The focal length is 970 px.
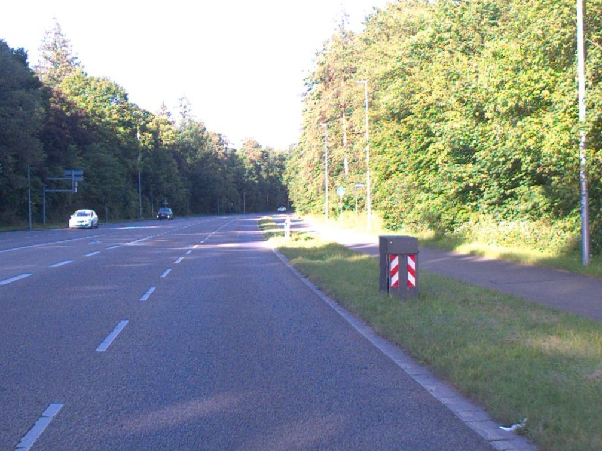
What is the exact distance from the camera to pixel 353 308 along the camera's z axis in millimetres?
15417

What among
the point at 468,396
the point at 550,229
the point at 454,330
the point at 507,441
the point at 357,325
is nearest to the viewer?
the point at 507,441

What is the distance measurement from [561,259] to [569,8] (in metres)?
5.64

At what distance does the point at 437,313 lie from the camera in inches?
545

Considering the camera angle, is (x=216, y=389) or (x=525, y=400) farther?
(x=216, y=389)

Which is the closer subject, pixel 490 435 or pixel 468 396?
pixel 490 435

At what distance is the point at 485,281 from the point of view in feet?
68.5

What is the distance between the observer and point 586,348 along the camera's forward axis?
35.4 feet

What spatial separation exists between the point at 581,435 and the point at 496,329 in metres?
5.79

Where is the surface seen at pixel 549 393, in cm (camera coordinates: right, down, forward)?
(197, 128, 791)

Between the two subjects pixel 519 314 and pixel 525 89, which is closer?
pixel 519 314

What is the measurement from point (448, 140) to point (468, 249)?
6001mm

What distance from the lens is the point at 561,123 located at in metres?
22.4

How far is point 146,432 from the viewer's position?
22.3ft

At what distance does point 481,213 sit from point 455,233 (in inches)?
46.8

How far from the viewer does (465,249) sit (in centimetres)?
3205

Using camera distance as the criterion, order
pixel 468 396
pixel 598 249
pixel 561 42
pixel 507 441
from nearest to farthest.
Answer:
1. pixel 507 441
2. pixel 468 396
3. pixel 561 42
4. pixel 598 249

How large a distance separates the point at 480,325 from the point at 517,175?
2165cm

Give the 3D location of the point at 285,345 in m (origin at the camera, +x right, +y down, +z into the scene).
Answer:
(-0.19, 1.33, 11.26)

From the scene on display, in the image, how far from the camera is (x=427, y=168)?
42639 millimetres

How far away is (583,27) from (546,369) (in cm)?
1802

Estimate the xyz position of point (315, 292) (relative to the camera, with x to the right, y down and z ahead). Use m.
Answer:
(0.28, 1.24, 18.89)

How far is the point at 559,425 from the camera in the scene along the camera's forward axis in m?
6.85
